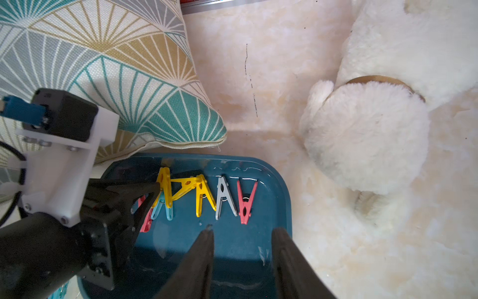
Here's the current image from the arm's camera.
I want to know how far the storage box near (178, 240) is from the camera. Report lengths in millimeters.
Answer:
245 millimeters.
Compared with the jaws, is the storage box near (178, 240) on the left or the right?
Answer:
Left.
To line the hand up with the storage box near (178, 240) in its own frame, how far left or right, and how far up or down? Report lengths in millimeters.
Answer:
Left by 93 millimeters; down by 136 millimeters.
